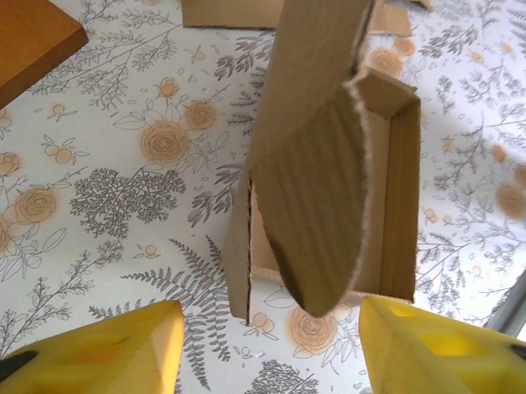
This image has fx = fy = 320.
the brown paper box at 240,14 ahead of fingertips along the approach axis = 0.303 m.
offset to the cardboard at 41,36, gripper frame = Left by 0.185 m; up by 0.077 m; forward by 0.218 m.
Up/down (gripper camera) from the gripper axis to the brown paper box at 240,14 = Up.
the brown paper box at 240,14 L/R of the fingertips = Left.
